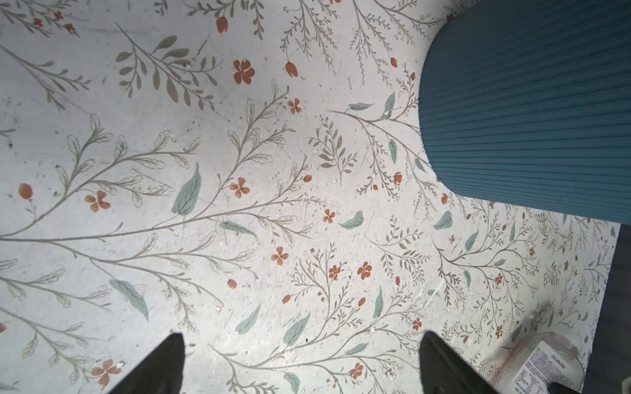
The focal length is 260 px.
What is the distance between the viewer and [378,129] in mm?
260

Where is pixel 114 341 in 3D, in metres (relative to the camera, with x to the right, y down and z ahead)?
(-0.132, 0.089, 0.166)

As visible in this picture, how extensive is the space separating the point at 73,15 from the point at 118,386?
184 mm

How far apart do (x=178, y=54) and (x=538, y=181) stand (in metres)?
0.282

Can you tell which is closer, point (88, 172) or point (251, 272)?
point (88, 172)

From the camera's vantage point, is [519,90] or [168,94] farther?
[519,90]

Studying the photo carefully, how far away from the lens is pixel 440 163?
289 millimetres

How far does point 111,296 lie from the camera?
0.163 metres

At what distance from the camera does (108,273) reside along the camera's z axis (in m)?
0.161

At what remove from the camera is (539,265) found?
44.7 cm

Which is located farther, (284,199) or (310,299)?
(310,299)

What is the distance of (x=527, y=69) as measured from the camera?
19.9 centimetres

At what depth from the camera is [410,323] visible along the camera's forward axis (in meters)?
0.306

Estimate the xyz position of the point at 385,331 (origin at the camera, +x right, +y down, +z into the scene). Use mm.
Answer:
(73, 134, 287)

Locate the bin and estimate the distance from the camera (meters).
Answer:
(556, 103), 0.186 meters

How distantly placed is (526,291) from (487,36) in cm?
37.8

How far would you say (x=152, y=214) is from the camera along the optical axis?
0.171 m

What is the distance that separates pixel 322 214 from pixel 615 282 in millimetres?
765
